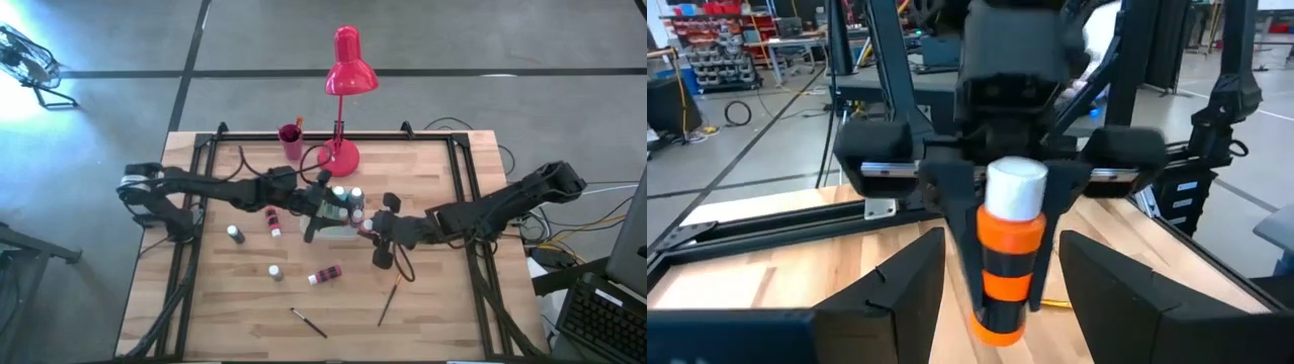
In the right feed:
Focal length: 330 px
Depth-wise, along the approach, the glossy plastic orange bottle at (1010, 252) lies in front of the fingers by 3.5 centimetres.
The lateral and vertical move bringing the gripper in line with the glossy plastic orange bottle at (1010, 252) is 0.7 centimetres right and 2.5 centimetres down.
